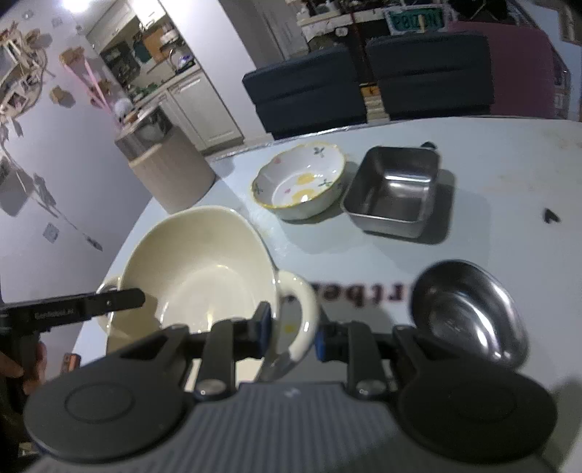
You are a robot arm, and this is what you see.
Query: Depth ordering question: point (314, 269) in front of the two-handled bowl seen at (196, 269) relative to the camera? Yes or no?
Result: no
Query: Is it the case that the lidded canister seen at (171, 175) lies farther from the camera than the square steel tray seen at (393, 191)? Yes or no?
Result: yes
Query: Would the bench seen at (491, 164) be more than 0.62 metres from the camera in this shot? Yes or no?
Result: no
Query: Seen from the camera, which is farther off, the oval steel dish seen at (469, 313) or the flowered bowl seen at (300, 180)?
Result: The flowered bowl is the more distant one.
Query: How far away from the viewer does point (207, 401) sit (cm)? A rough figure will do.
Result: It's about 5 centimetres away.
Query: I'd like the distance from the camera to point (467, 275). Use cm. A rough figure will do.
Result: Roughly 21 centimetres from the viewpoint.
